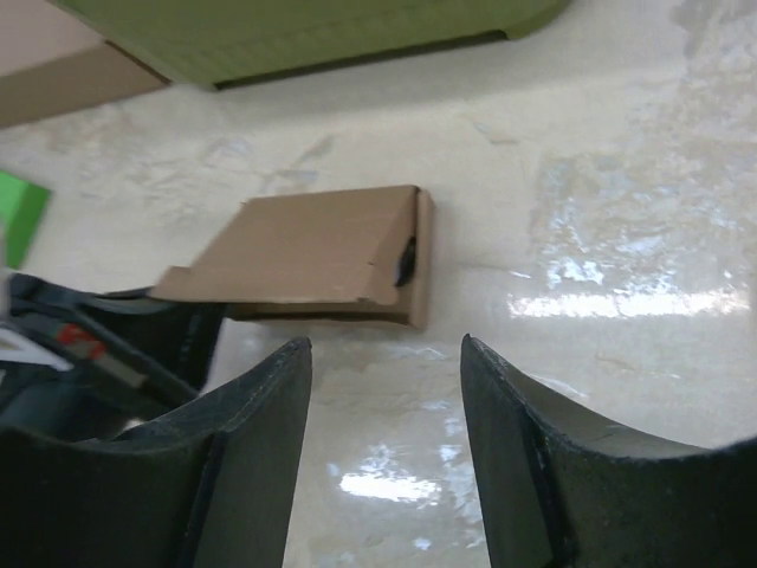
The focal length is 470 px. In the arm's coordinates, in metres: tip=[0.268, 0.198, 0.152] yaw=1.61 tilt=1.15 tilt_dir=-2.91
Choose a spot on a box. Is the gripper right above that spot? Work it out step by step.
Box: at (311, 257)
Where the gripper would land: (479, 372)
Error right in the image ≈ -0.067 m
Error up in the image ≈ 0.055 m
Image right, in the arm's axes = (cos(yaw), sin(yaw)) = (cos(1.61), sin(1.61)) = (-0.039, 0.999)
Image up, in the arm's axes = (-sin(yaw), cos(yaw)) = (-0.999, -0.039)
Move = error right × image right + error up × image up = -0.067 × (-0.039, 0.999) + 0.055 × (-0.999, -0.039) = (-0.052, -0.069) m
New position = tip + move = (0.268, 0.198) + (-0.052, -0.069) = (0.216, 0.129) m
Length of the move = √((-0.052)² + (-0.069)²) = 0.086 m
Lined up (within 0.02 m)? 0.086 ≥ 0.02, so no
